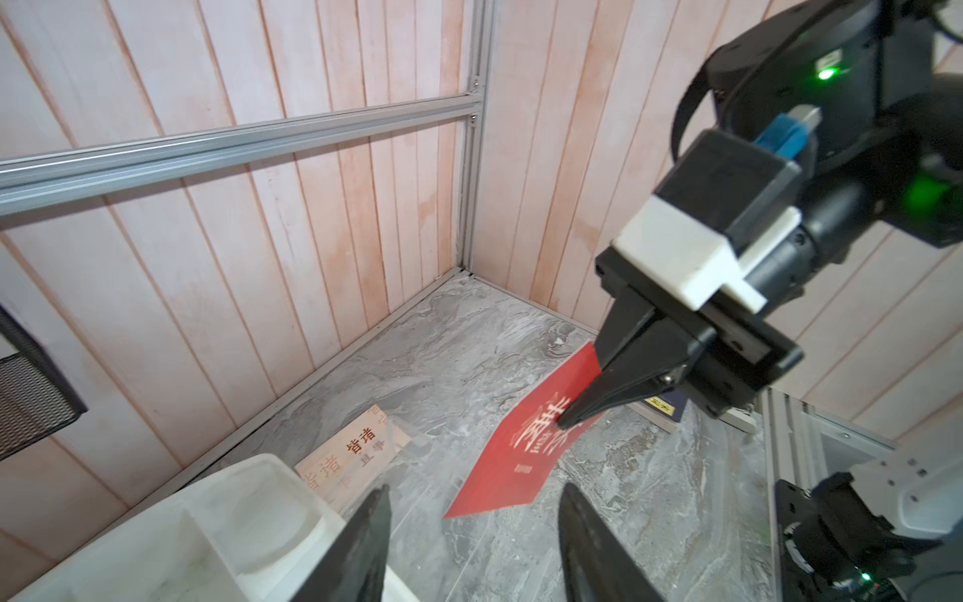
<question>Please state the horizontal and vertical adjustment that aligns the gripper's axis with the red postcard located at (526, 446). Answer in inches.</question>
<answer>Right: 1.2 in, down: 2.6 in</answer>
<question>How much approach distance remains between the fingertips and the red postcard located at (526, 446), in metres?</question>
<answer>0.078 m</answer>
